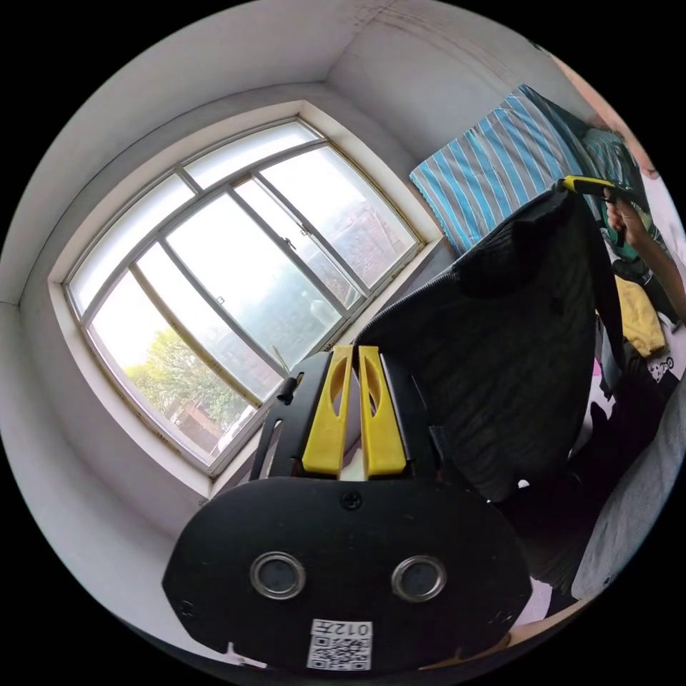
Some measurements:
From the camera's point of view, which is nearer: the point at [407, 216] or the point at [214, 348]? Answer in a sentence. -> That would be the point at [214, 348].
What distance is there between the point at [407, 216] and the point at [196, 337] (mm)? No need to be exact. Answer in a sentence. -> It's about 2189 millimeters.
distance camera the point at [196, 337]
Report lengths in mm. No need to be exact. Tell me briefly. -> Maybe 1133 millimeters.
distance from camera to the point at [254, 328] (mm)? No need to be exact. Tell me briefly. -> 1332 millimeters from the camera.
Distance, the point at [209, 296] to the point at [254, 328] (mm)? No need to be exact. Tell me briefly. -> 389 millimeters
